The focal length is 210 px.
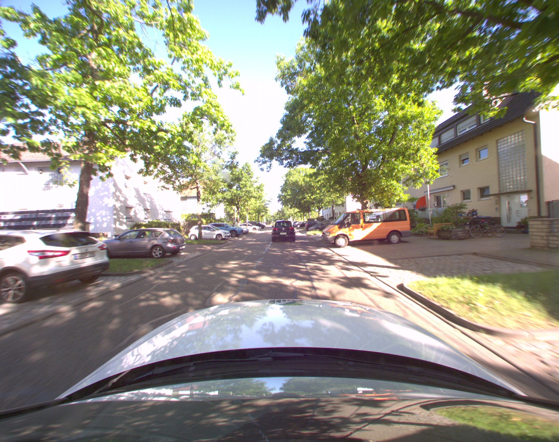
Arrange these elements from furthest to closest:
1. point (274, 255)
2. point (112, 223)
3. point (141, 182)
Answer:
point (141, 182) → point (112, 223) → point (274, 255)

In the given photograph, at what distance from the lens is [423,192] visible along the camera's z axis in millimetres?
20877

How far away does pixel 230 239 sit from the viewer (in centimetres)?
2054

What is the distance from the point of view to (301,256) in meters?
9.07

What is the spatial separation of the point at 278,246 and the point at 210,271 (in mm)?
6251

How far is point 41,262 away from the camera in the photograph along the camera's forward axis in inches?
184

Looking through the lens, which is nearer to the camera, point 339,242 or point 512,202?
point 339,242

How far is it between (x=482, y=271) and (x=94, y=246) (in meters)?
10.2

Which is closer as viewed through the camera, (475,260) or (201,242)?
(475,260)

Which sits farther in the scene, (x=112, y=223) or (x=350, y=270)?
(x=112, y=223)

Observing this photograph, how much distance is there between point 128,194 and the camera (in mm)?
18480

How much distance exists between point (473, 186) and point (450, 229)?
277 inches

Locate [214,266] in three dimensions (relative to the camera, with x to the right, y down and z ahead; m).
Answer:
(-2.57, 1.70, 7.79)

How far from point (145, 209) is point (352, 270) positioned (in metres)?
21.8

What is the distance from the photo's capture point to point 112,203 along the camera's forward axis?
16815mm

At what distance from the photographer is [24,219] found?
11909 millimetres

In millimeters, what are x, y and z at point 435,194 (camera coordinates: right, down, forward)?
(13964, -2287, 19170)

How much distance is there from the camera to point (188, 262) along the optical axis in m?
8.98

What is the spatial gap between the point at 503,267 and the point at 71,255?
1113cm

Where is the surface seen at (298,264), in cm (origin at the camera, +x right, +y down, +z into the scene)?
(52, 155, 729)

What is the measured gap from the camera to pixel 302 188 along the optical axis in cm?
3620

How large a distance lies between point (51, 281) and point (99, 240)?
58.8 inches

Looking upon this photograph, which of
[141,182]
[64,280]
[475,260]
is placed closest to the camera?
[64,280]
